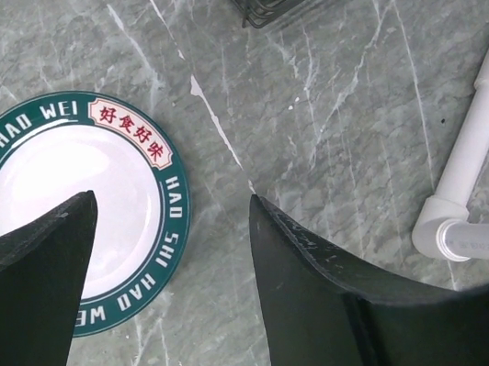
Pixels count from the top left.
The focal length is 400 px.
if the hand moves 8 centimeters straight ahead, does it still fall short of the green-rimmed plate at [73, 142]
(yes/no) Yes.
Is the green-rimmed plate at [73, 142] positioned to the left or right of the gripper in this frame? left
